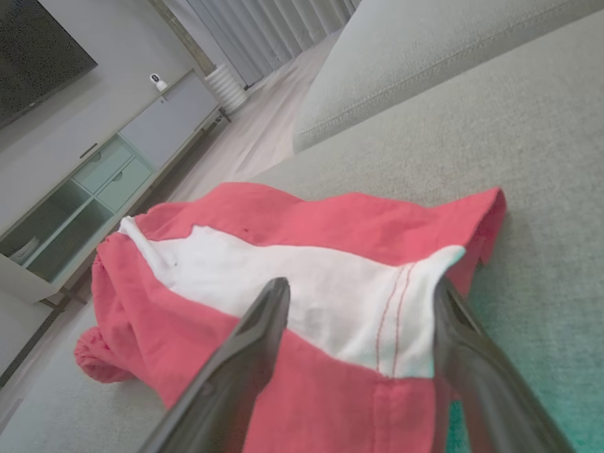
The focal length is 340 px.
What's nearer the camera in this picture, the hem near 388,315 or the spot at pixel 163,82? Should be the hem near 388,315.
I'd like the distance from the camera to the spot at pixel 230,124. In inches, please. I'd estimate 122.9in.
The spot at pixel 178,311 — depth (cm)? Somewhere near 16.6cm.
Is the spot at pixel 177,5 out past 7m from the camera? no
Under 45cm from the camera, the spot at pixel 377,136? yes
